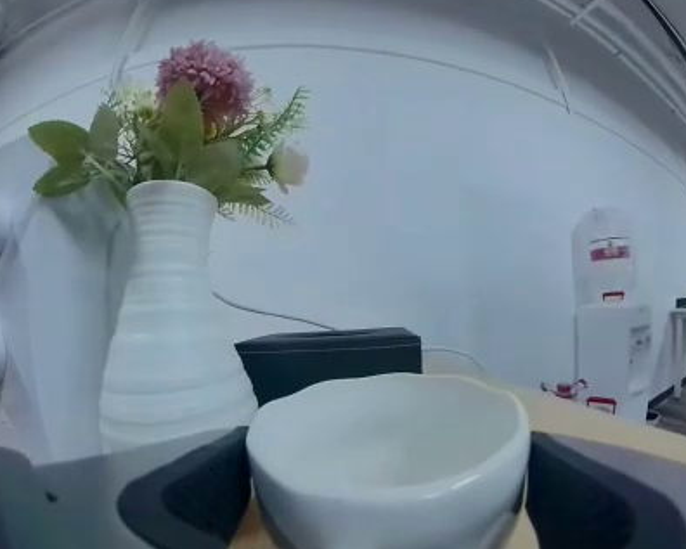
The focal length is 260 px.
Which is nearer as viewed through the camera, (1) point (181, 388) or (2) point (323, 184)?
(1) point (181, 388)

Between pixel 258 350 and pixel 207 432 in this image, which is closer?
pixel 207 432

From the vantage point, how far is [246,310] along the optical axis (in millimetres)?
890

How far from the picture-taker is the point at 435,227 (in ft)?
3.331

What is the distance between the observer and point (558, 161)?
1177mm

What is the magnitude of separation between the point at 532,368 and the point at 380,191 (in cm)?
104.9

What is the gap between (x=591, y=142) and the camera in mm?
1262

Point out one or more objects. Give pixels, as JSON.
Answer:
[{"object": "cup", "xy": [387, 463]}]

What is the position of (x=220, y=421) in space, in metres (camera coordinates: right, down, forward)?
(-0.066, 0.075, 0.121)

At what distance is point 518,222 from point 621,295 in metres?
0.625

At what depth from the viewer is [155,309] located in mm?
126

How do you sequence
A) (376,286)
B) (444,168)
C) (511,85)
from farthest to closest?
(511,85) > (444,168) > (376,286)

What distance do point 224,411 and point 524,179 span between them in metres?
1.498

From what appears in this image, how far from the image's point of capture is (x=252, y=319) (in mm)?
890

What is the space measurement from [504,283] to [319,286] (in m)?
0.791

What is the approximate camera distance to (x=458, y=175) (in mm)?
1070

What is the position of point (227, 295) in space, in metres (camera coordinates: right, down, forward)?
(-0.406, 0.067, 0.899)

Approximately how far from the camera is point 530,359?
3.188ft
